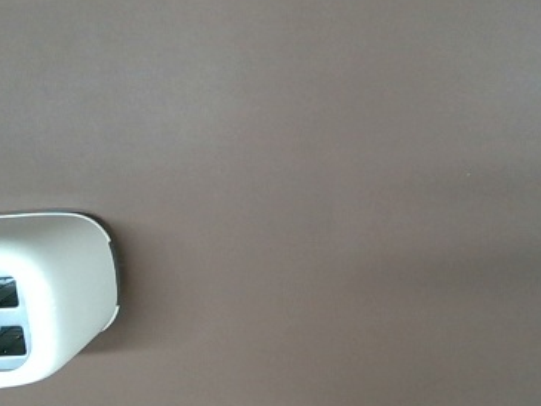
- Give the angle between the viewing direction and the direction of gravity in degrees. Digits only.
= 7
